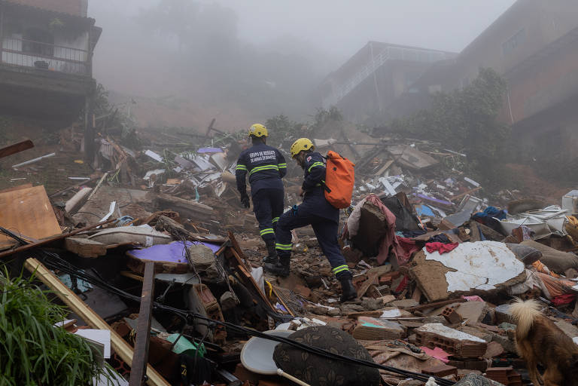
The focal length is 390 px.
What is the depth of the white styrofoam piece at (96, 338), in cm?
222.9
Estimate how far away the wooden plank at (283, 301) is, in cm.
398.2
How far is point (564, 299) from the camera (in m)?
4.33
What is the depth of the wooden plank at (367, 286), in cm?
490.2
